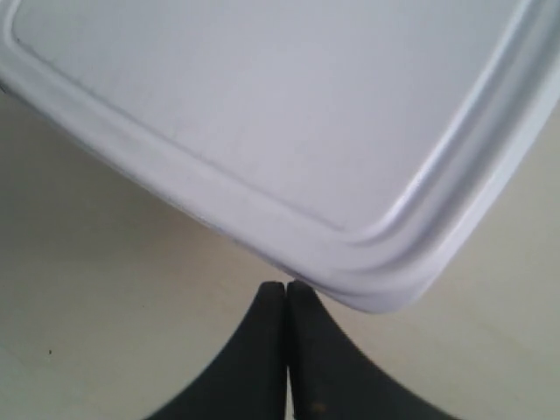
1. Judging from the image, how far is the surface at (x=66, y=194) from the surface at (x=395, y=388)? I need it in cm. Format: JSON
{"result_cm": 20.5}
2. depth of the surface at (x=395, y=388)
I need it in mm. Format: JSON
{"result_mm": 68}
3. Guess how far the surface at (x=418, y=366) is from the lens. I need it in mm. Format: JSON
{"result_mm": 158}
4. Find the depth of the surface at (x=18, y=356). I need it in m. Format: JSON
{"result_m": 0.219}
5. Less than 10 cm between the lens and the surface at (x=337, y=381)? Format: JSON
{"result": true}
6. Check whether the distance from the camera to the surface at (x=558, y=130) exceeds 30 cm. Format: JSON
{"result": false}
